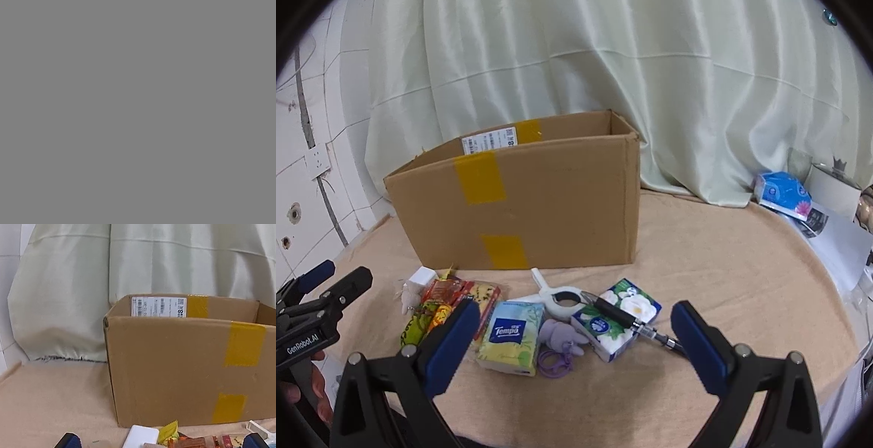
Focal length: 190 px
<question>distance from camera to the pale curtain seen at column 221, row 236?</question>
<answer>~399 millimeters</answer>
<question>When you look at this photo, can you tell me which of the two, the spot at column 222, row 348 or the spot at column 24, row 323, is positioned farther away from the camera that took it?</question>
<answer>The spot at column 24, row 323</answer>
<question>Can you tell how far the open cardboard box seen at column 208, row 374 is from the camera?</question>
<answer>~227 millimeters</answer>
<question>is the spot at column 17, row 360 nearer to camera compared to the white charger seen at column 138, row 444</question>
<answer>No</answer>
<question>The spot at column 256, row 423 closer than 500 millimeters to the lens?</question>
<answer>Yes</answer>
